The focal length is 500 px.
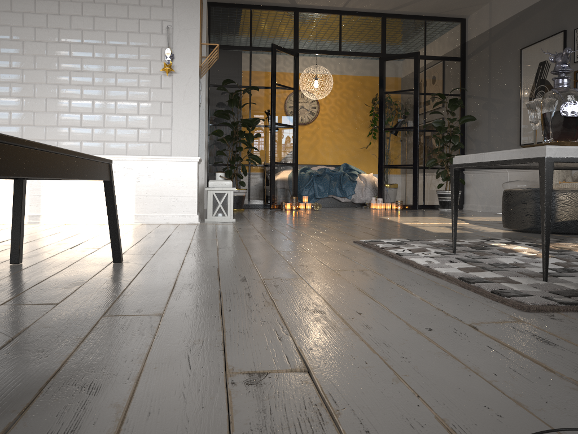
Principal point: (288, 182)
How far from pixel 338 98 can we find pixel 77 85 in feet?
21.9

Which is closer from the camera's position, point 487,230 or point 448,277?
point 448,277

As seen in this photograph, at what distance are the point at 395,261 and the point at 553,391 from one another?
1.46m

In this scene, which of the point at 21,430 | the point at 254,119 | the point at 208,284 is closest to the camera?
the point at 21,430

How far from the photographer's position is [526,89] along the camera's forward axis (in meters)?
6.27

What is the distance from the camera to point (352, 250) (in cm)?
274

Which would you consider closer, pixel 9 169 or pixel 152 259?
pixel 9 169

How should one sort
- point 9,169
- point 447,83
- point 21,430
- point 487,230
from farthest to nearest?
point 447,83 → point 487,230 → point 9,169 → point 21,430

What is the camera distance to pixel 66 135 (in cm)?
429

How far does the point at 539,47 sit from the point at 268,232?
4408 millimetres

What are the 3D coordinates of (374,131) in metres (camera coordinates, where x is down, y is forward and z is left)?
(-1.07, 10.39, -1.78)

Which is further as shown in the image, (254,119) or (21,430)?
(254,119)

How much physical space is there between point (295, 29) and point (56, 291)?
6.43 m

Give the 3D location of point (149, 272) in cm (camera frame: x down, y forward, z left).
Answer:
(36, 201, 56)

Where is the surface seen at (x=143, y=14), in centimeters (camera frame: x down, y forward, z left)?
(-147, 439, 128)

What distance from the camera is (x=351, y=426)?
2.41 ft

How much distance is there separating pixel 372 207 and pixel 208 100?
288 cm

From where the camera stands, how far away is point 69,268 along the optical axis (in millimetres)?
2070

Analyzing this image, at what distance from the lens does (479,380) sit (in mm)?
918

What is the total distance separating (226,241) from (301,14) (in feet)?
17.3

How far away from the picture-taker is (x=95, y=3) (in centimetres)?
433

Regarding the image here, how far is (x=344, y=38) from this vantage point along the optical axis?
24.8ft

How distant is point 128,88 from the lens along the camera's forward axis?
14.3 feet
